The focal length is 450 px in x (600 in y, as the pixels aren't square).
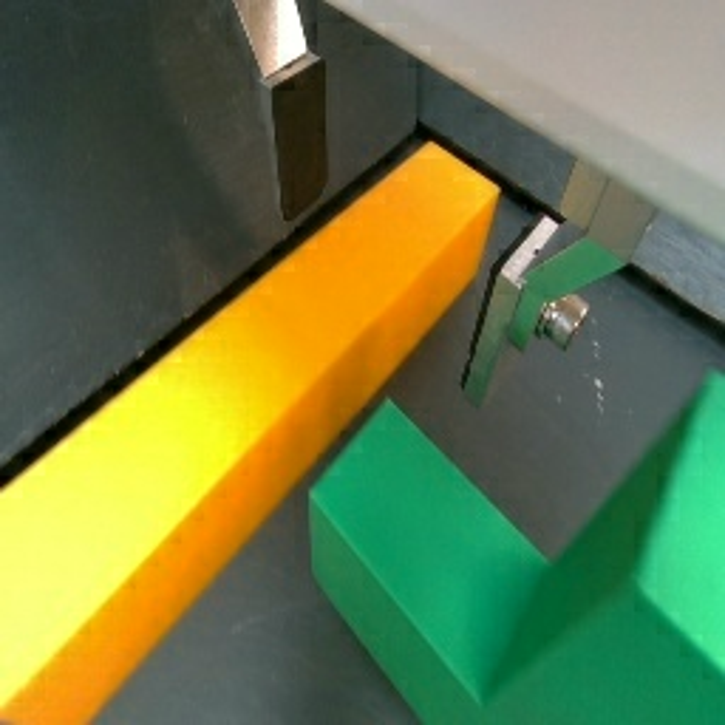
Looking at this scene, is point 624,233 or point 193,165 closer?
point 624,233

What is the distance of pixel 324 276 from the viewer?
0.509 feet

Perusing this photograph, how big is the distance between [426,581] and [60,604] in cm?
8.3

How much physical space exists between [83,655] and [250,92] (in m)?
0.170

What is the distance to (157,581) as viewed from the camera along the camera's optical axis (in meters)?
0.115

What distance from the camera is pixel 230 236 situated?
190mm

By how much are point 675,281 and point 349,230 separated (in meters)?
0.155

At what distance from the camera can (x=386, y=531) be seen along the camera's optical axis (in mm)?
103

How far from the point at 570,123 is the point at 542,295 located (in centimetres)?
4.8

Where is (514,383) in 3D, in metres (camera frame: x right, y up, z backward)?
(0.066, -0.006, -0.184)

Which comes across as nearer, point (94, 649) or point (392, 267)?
point (94, 649)

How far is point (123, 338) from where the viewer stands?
0.165m

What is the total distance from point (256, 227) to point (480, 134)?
5.24 inches

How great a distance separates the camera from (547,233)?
0.109 m

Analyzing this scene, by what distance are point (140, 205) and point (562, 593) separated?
0.168 m

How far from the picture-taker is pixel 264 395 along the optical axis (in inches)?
5.12

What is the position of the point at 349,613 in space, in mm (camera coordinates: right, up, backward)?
(-1, -54, -128)

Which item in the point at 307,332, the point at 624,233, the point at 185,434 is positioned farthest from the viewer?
the point at 307,332

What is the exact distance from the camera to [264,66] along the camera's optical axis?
0.467ft

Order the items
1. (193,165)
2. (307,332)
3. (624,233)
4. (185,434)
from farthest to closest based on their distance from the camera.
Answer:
(193,165)
(307,332)
(185,434)
(624,233)

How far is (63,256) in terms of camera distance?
0.154m

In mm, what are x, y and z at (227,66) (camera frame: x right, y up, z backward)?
(-54, 96, -189)

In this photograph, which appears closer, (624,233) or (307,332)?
(624,233)
